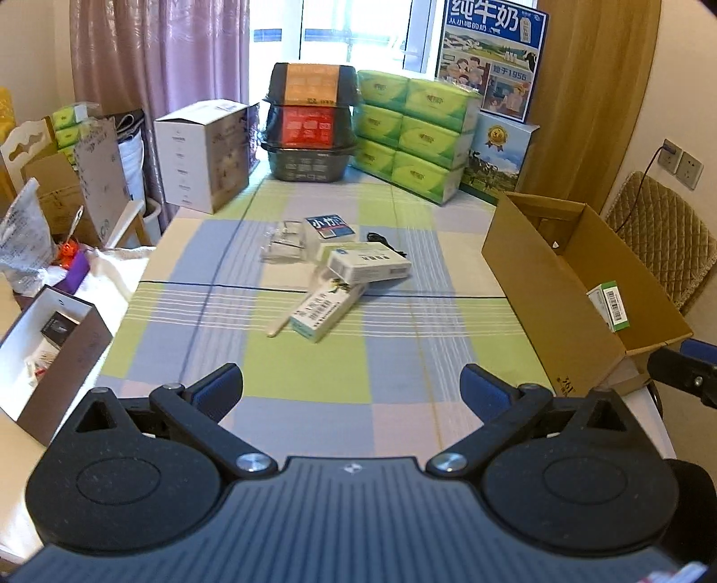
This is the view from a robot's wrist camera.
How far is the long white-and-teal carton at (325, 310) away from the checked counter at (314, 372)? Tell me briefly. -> Approximately 81 mm.
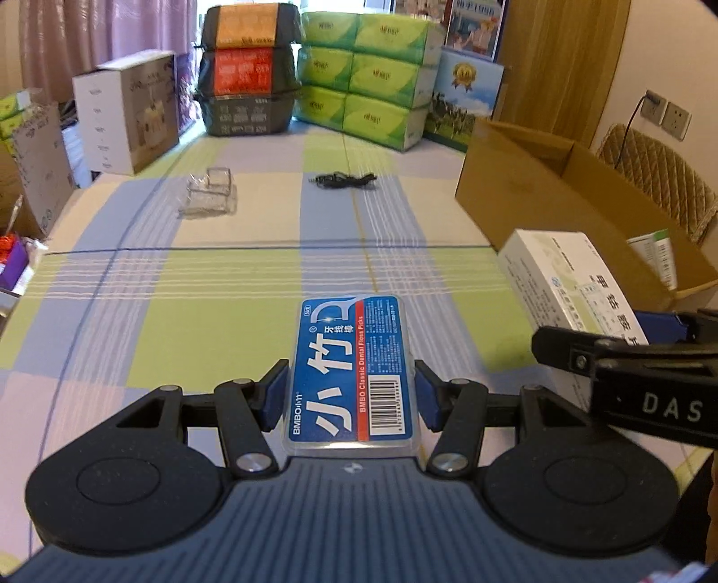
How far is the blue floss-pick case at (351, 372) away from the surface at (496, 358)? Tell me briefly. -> Approximately 192 mm.
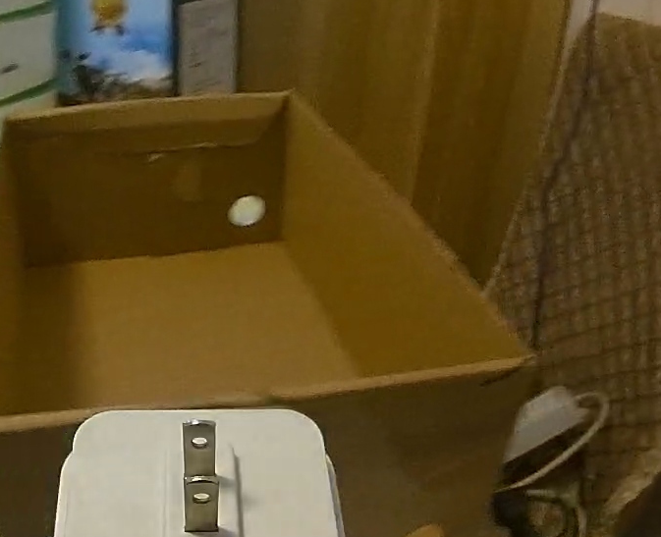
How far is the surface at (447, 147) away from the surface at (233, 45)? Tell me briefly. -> Approximately 378 mm.
